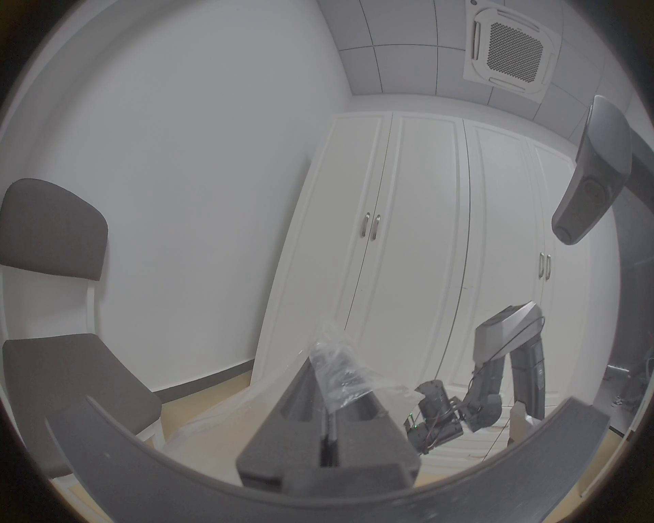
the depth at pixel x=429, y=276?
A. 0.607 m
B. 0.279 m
A. 0.607 m
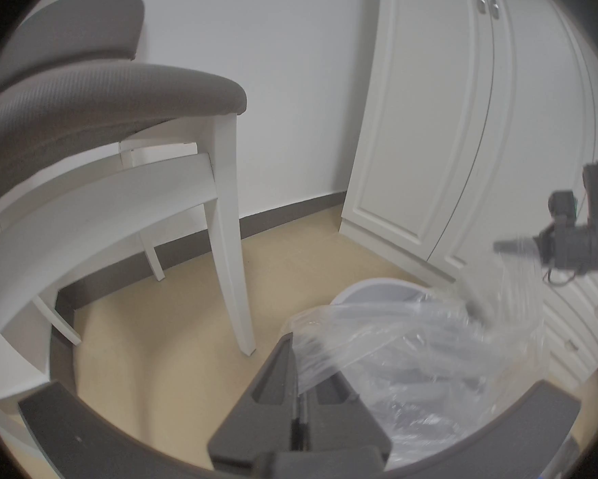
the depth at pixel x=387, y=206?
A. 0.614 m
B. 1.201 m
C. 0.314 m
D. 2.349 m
A. 0.614 m
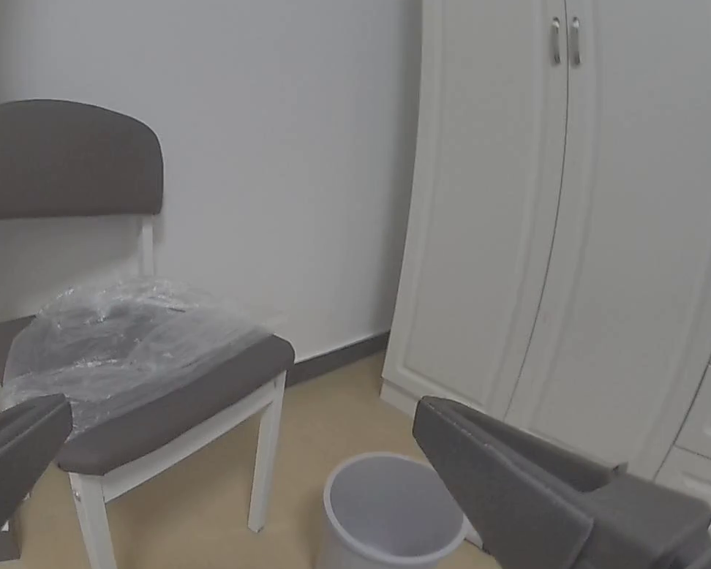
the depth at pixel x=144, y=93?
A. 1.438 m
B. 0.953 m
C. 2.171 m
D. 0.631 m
D. 0.631 m
